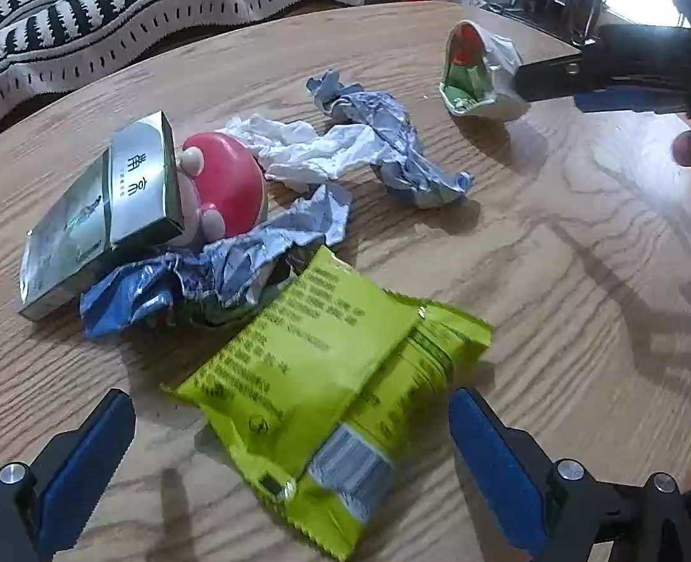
> What is the true 3D distance from pixel [249, 260] to pixel [199, 104] in cm?
19.7cm
> i need the depth for pixel [199, 104]
I need it in cm.
26.3cm
> Which one is farther, camera-wise: pixel [175, 483] or pixel [47, 21]?
pixel [47, 21]
